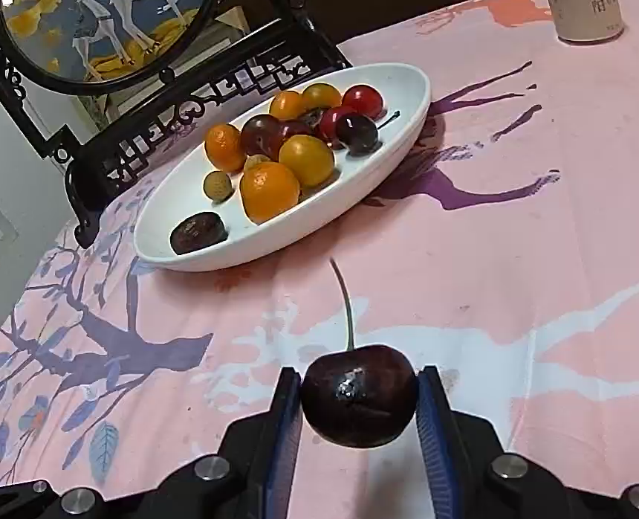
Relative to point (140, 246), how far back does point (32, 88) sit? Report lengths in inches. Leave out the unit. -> 36.0
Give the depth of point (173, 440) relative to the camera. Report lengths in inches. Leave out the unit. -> 8.5
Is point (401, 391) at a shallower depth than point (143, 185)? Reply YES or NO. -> YES
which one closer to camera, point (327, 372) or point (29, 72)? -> point (327, 372)
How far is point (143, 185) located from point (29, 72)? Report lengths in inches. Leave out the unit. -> 8.6
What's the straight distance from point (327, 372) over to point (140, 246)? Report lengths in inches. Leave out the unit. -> 9.8
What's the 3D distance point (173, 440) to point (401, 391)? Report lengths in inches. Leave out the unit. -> 6.1
